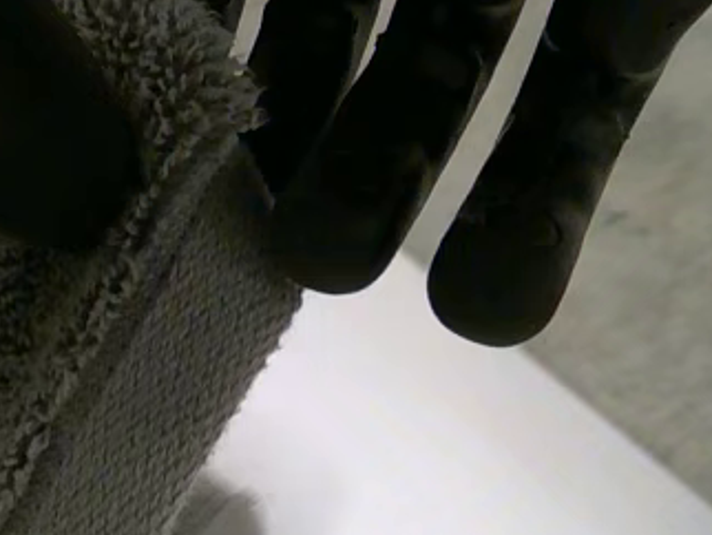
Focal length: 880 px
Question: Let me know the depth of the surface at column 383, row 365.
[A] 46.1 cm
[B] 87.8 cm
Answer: A

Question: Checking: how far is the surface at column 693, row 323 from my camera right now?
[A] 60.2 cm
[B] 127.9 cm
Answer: A

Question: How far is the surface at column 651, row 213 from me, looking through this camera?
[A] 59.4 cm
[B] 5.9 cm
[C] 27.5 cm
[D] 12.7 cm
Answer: A

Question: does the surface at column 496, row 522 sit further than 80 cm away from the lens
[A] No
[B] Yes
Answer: A

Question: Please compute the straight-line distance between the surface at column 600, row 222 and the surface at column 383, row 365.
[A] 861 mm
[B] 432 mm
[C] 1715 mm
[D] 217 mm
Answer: D

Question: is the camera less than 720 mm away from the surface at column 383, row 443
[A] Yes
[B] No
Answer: A

